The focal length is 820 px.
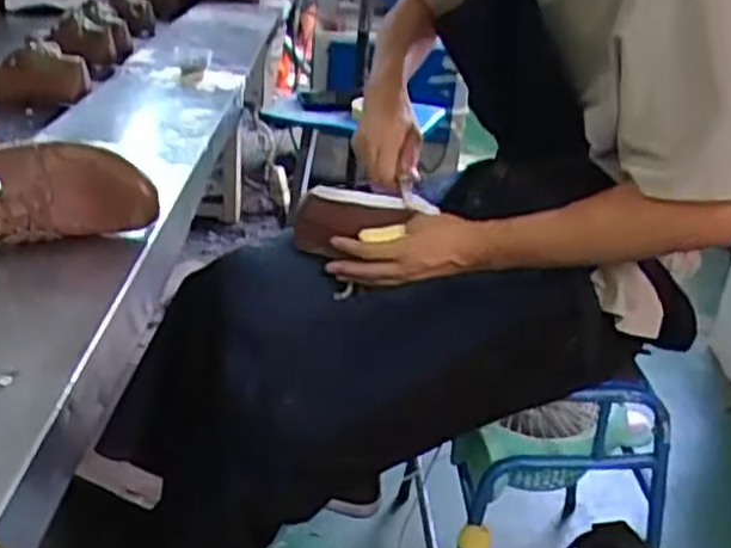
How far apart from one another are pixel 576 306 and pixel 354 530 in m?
0.612

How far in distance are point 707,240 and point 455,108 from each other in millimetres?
1337

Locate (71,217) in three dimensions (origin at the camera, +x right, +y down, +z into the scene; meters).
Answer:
(-0.273, -0.052, 0.746)

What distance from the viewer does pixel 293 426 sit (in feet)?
3.038

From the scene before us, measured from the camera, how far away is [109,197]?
0.745 metres

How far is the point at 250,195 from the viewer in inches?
98.49

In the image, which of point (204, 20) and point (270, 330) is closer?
point (270, 330)

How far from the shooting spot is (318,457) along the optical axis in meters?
0.930

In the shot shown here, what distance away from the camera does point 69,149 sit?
0.734 meters

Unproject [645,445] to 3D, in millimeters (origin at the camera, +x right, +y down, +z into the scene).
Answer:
(358, 220, 1060)

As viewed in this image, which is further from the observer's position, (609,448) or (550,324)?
(609,448)

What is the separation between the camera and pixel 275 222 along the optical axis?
7.820 ft

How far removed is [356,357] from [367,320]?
0.045 metres

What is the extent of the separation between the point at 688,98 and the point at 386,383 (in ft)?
1.385

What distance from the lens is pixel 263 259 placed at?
94.8 centimetres

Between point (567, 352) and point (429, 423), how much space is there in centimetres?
17.0

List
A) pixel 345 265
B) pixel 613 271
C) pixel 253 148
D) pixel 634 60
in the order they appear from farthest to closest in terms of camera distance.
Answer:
pixel 253 148
pixel 345 265
pixel 613 271
pixel 634 60

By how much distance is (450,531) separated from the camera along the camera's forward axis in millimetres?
1207

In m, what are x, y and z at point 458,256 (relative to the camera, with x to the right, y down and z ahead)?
(0.100, -0.019, 0.894)

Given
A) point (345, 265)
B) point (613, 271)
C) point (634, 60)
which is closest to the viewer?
point (634, 60)

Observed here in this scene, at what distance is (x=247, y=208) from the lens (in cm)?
244.3

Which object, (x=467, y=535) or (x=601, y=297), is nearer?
(x=601, y=297)

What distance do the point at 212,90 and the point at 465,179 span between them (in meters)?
0.559
